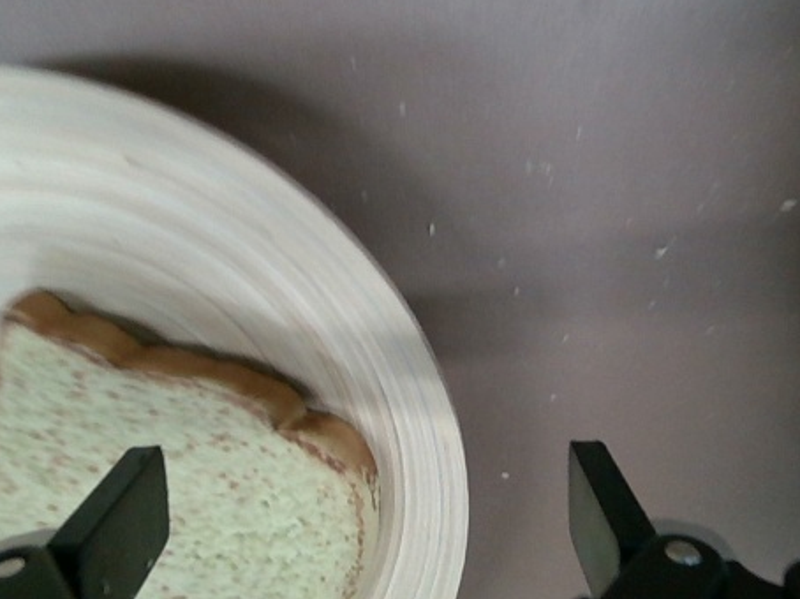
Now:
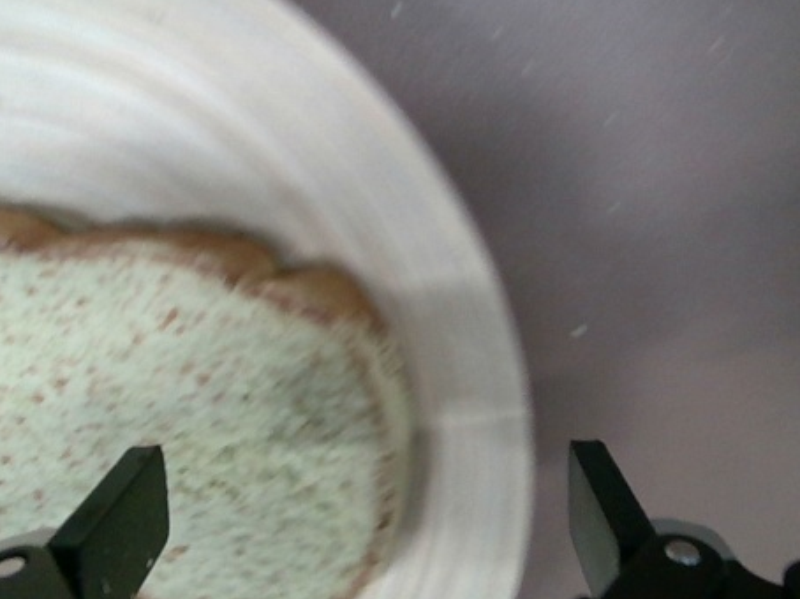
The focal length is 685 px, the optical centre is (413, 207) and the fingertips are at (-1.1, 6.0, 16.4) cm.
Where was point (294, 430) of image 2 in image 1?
[295, 534]
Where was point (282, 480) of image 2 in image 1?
[276, 565]
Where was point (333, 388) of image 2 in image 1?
[333, 514]
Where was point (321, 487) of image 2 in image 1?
[305, 576]
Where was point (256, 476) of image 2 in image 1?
[256, 558]
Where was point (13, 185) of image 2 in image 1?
[106, 300]
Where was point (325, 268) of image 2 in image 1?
[340, 419]
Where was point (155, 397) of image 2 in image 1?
[192, 488]
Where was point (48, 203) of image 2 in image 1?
[131, 317]
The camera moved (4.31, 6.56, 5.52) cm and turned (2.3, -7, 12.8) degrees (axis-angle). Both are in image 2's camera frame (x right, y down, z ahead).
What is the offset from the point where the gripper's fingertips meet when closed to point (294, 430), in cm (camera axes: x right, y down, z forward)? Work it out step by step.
Same point in image 1: (295, 534)
Lens distortion: small
Corrected for the turn = (295, 534) rotated by (-2.3, 7, -12.8) degrees = (457, 575)
Shift in x = 457 - 294 = 163 px
Pixels from centre = 457 - 413 = 44 px
Depth = (focal length * move right - pixels from centre * move ahead) / shift = (685 * 4.31 - 44 * 5.52) / 163 = (2952.35 - 242.88) / 163 = 2709.47 / 163 = 16.6 cm
Right of the camera = (x - centre x) * depth / focal length = (294 - 413) * 16.6 / 685 = -2.9 cm
Down from the camera = (y - centre y) * depth / focal length = (430 - 207) * 16.6 / 685 = 5.4 cm
Offset = (right, down, depth) - fingertips = (-2.9, 5.4, 16.6) - (-1.1, 6.0, 16.4) = (-1.8, -0.6, 0.2) cm
If I closed now, would that point be between the fingertips? yes
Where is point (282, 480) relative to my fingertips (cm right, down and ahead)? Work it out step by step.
Same point in image 1: (276, 565)
Lens distortion: small
Corrected for the turn = (276, 565) rotated by (-2.3, 7, -12.8) degrees = (445, 609)
Shift in x = 445 - 282 = 163 px
Pixels from centre = 445 - 413 = 32 px
Depth = (focal length * move right - pixels from centre * move ahead) / shift = (685 * 4.31 - 32 * 5.52) / 163 = (2952.35 - 176.64) / 163 = 2775.71 / 163 = 17.0 cm
Right of the camera = (x - centre x) * depth / focal length = (282 - 413) * 17.0 / 685 = -3.3 cm
Down from the camera = (y - centre y) * depth / focal length = (480 - 207) * 17.0 / 685 = 6.8 cm
Offset = (right, down, depth) - fingertips = (-3.3, 6.8, 17.0) - (-1.1, 6.0, 16.4) = (-2.2, 0.8, 0.6) cm
If I closed now, would that point be between the fingertips? maybe
